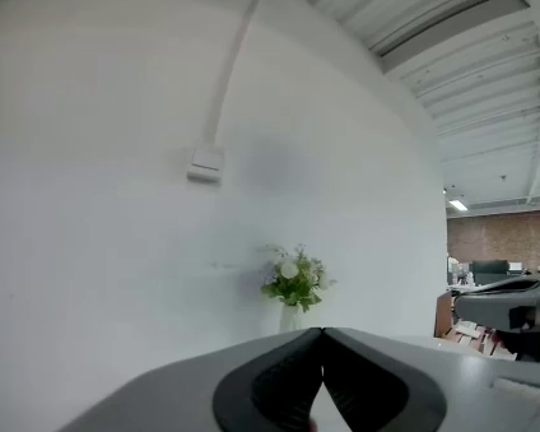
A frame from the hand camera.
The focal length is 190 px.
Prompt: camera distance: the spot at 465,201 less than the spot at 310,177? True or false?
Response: false

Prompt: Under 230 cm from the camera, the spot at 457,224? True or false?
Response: false

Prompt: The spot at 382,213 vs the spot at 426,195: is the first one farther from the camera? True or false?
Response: false

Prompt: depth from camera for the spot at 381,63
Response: About 111.1 cm from the camera.

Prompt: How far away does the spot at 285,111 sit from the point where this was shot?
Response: Looks like 66.8 cm.

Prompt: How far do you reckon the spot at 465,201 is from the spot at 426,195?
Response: The distance is about 493.6 cm.

